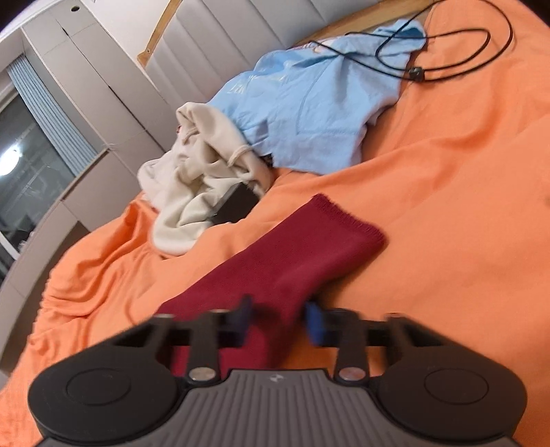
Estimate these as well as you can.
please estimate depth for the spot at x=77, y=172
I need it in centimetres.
148.5 cm.
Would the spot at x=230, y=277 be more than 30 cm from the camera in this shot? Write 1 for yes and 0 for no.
0
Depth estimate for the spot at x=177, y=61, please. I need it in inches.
31.6 in.
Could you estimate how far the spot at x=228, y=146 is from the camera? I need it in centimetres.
32.0 cm.
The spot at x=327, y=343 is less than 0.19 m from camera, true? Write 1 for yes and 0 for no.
1
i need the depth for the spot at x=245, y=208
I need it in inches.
12.6 in.
